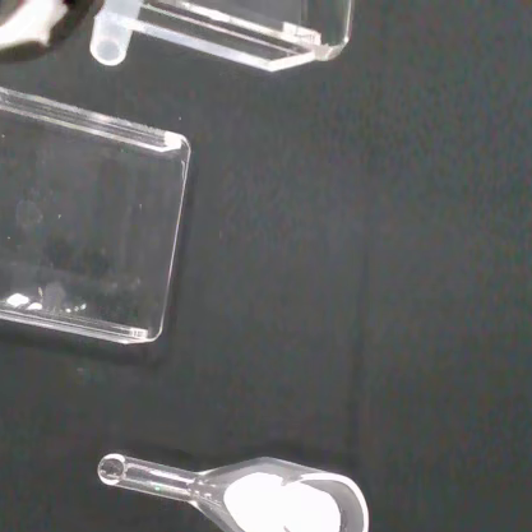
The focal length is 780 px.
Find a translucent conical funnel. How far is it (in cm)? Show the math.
Position in the image: (288, 510)
Edge pixels: (100, 464), (367, 531)
Size in the image = √((367 - 100)² + (531 - 464)²) = 275 px
True size ≈ 10.6 cm
Distance from the camera = focal length · true size / size in the image = 780 · 10.6 / 275 = 30.1 cm
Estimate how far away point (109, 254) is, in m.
0.32
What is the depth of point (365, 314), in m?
0.35
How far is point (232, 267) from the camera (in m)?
0.34
